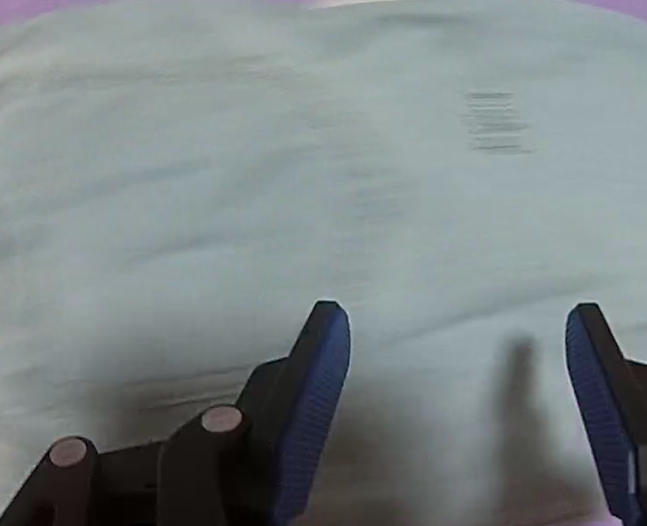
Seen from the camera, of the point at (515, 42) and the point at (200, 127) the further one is the point at (515, 42).
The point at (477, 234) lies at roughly 15.8 cm from the camera.
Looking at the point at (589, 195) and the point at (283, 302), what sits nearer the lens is the point at (283, 302).
